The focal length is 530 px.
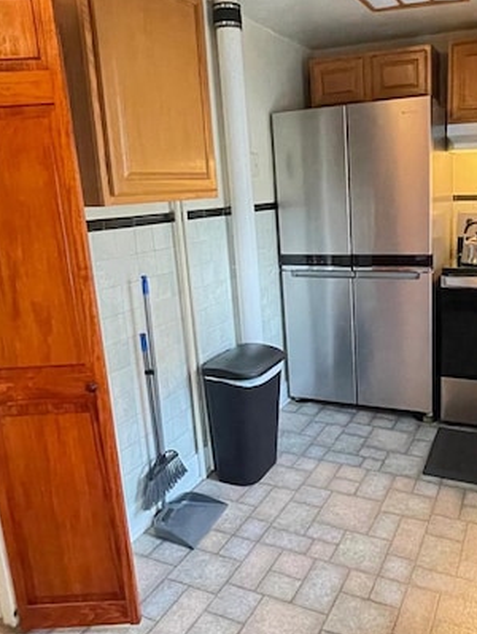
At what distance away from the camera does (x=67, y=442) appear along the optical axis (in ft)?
6.25

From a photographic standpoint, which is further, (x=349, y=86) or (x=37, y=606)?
(x=349, y=86)

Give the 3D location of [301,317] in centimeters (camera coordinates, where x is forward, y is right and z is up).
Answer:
(353, 46, 1)

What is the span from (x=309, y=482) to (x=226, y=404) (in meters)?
0.60

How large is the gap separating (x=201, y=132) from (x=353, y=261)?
1407mm

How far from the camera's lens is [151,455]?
2564 mm

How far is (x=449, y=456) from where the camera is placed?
2.78m

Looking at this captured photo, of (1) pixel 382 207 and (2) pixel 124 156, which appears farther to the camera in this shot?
(1) pixel 382 207

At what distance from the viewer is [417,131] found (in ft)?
9.19

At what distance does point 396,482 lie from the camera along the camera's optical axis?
2642 millimetres

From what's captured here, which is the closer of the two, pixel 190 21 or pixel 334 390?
pixel 190 21

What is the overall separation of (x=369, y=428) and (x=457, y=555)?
120 centimetres

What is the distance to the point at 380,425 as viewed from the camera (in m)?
3.27

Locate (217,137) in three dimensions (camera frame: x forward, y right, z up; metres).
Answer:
(2.91, -0.08, 0.98)

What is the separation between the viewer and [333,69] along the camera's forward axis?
3265 mm

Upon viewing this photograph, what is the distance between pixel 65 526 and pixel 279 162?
2351 mm

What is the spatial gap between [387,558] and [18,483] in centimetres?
142

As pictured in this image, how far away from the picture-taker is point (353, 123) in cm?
298

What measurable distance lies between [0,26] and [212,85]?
1357 millimetres

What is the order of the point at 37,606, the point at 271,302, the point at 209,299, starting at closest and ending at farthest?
the point at 37,606 → the point at 209,299 → the point at 271,302

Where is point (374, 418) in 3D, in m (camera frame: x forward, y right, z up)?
(3.37, 0.91, -0.65)

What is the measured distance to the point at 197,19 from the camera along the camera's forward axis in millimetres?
2115

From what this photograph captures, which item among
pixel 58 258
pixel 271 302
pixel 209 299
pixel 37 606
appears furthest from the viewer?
pixel 271 302
